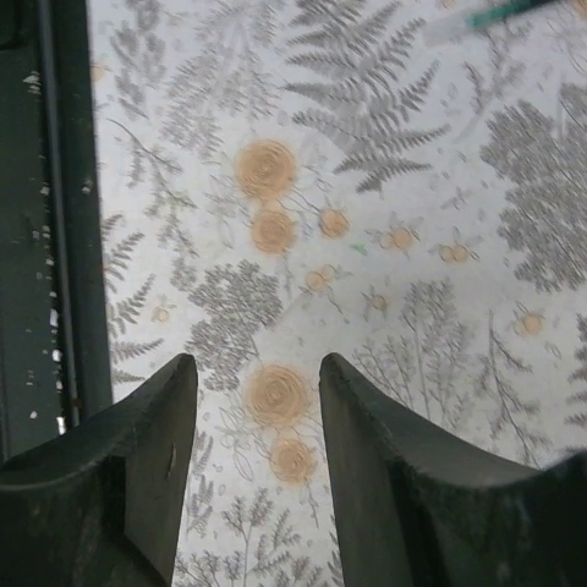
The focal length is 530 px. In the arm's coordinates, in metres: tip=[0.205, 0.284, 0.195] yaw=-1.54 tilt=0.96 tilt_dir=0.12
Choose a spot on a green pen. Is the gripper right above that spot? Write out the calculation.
Green pen: pixel (440, 36)
Spot straight below the gripper: (297, 350)
Offset right in the image ≈ 0.094 m
Offset up in the image ≈ 0.201 m
Image right, in the arm's axes = (cos(yaw), sin(yaw)) = (cos(-1.54), sin(-1.54)) = (0.031, -1.000)
Image up, in the arm's axes = (-sin(yaw), cos(yaw)) = (1.000, 0.031)
Move = offset right * image right + offset up * image up = 0.094 * (0.031, -1.000) + 0.201 * (1.000, 0.031) = (0.204, -0.088) m
Target = tip + move = (0.205, 0.284) + (0.204, -0.088) = (0.409, 0.196) m
Length of the move = sqrt(0.204^2 + (-0.088)^2) = 0.222 m
Lined up (within 0.02 m)? 0.222 >= 0.02, so no
